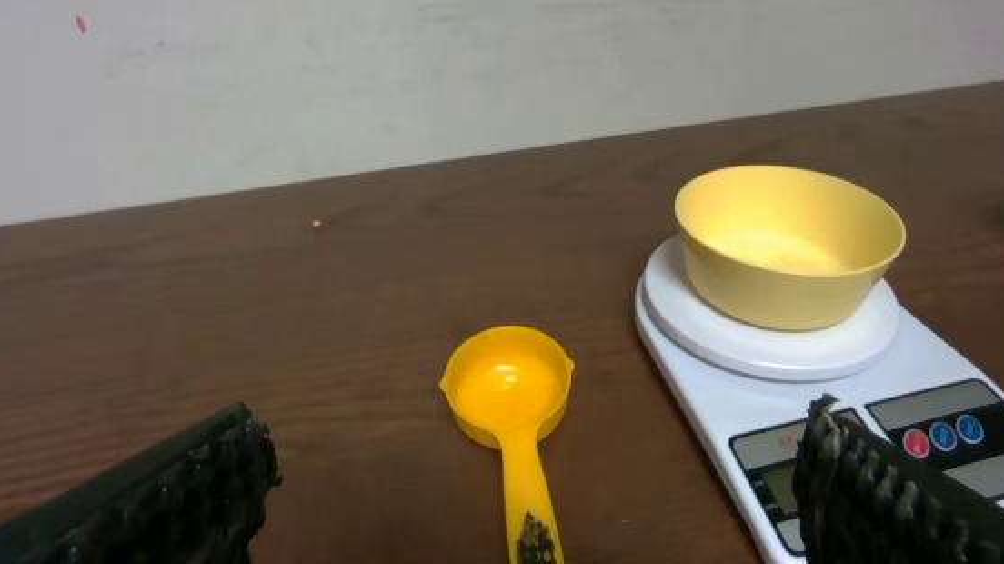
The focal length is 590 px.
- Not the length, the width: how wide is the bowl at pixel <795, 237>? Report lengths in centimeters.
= 10.6
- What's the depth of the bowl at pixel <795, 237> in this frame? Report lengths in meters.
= 0.366
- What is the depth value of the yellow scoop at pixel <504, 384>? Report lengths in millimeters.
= 330
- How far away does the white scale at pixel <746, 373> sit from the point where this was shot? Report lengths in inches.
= 11.7
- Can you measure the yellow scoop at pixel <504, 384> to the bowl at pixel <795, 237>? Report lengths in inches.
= 7.9
